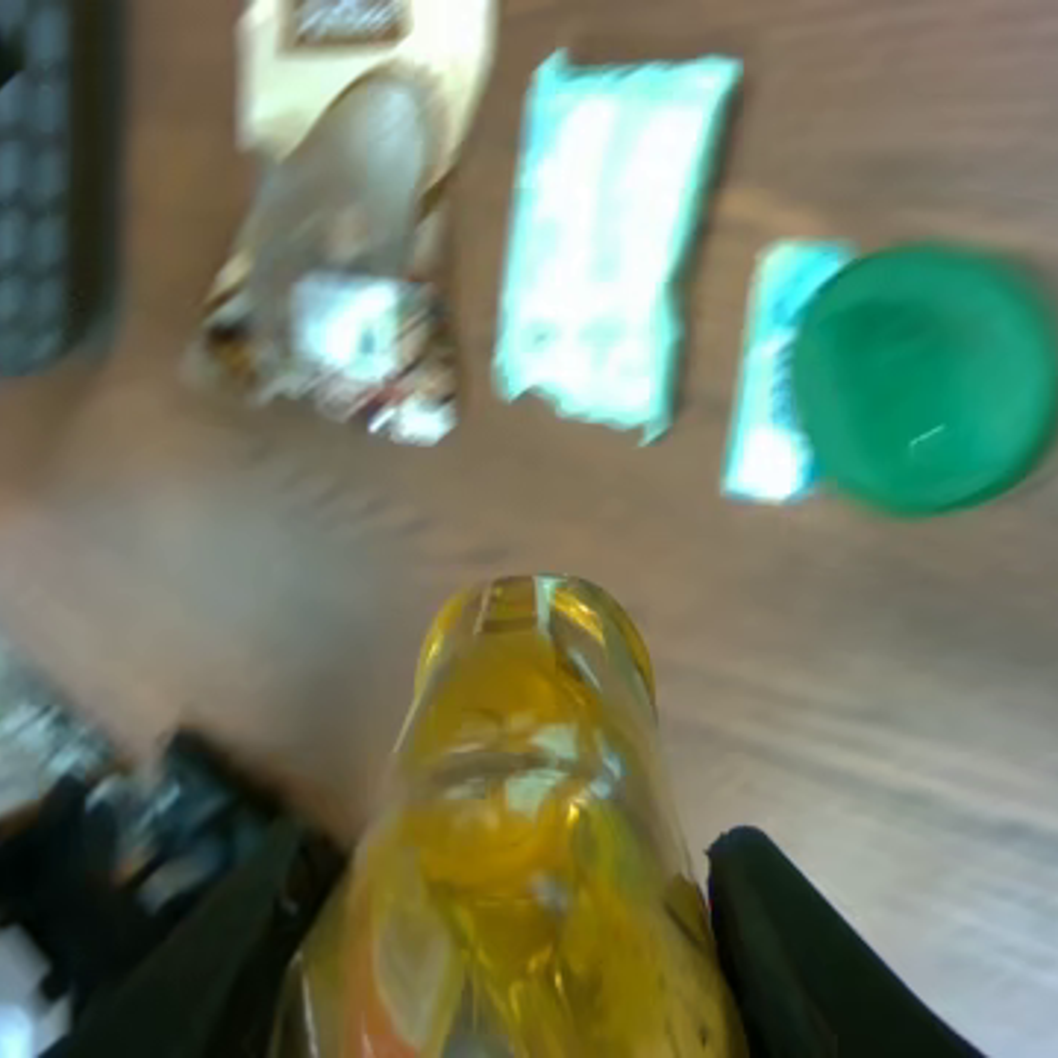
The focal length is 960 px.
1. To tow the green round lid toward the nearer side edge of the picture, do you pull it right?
yes
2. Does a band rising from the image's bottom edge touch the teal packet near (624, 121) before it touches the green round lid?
no
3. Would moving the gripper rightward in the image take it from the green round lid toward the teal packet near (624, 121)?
no
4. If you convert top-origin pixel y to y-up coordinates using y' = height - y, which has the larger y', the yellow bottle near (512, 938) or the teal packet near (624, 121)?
the teal packet
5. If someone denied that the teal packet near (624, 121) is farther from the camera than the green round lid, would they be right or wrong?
wrong
